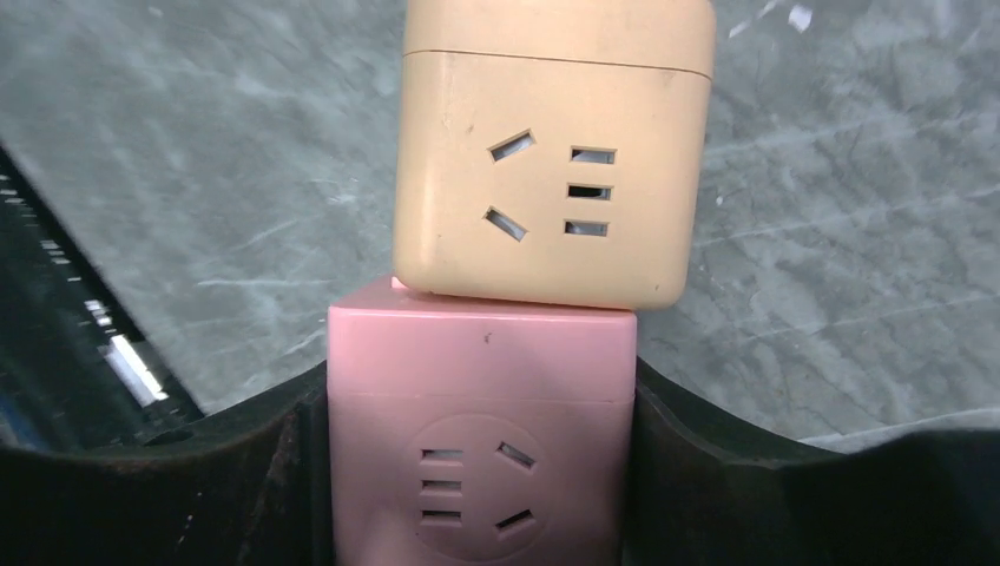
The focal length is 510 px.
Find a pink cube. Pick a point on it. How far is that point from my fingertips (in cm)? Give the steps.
Where the fingertips would meet: at (489, 345), depth ≈ 14.9 cm
Pink cube: at (480, 388), depth ≈ 9.4 cm
Ahead = object depth - fingertip depth = 9.4 - 14.9 = -5.5 cm
Right of the fingertips ≈ 0.0 cm
Down from the fingertips ≈ 0.1 cm
Total distance = sqrt(ahead^2 + right^2 + down^2) = sqrt((-5.5)^2 + 0.0^2 + 0.1^2) = 5.5 cm
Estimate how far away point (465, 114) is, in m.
0.09
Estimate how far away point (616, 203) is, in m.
0.09
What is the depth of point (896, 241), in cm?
16.6
